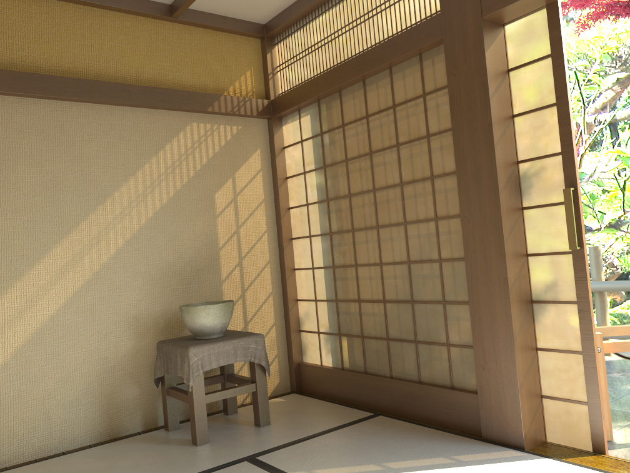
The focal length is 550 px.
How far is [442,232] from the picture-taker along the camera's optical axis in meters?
3.28

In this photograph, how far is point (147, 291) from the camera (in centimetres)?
386

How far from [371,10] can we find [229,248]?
199cm

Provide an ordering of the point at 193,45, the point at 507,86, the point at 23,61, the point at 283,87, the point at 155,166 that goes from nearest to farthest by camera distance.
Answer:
1. the point at 507,86
2. the point at 23,61
3. the point at 155,166
4. the point at 193,45
5. the point at 283,87

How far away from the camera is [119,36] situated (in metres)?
3.88

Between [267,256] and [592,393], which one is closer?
[592,393]

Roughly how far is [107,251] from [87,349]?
2.12 ft

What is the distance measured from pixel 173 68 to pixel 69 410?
8.10 feet

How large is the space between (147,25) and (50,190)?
140cm

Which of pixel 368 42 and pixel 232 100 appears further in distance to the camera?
pixel 232 100

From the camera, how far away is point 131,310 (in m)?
3.78

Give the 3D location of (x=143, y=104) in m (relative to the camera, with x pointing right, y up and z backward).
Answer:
(-1.20, 0.92, -3.88)

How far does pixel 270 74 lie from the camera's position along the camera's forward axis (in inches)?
179

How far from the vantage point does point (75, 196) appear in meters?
3.62

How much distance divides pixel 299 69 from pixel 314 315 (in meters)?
1.93

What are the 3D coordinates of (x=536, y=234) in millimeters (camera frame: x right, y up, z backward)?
(1166, 12, -2912)

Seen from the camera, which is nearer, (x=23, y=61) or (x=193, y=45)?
(x=23, y=61)

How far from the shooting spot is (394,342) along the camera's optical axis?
3.65 m

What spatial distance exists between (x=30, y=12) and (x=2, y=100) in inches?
24.4

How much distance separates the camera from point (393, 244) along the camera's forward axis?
3609 mm

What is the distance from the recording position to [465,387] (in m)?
3.20

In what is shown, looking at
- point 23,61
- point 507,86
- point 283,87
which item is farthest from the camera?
point 283,87

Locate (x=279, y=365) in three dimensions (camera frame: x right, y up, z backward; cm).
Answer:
(-29, -103, -445)
